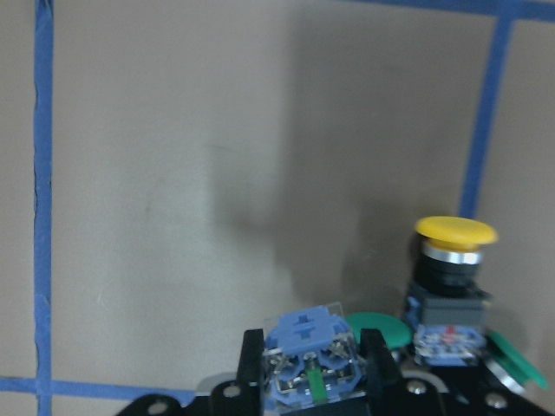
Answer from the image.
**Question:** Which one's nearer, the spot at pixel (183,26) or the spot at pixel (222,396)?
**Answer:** spot at pixel (222,396)

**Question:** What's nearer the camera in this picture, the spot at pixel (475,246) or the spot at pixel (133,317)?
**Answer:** spot at pixel (475,246)

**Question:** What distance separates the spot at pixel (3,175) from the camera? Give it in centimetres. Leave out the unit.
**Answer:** 22.3

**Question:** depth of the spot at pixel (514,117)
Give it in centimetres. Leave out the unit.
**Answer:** 22.3

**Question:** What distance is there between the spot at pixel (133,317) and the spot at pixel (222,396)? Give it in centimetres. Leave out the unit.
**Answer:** 14.7

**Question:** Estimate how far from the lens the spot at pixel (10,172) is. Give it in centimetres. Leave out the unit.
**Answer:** 22.3

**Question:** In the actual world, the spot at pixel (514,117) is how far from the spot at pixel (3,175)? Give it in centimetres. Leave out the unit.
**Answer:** 28.7

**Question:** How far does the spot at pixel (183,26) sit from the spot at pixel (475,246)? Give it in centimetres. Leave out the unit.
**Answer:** 19.0

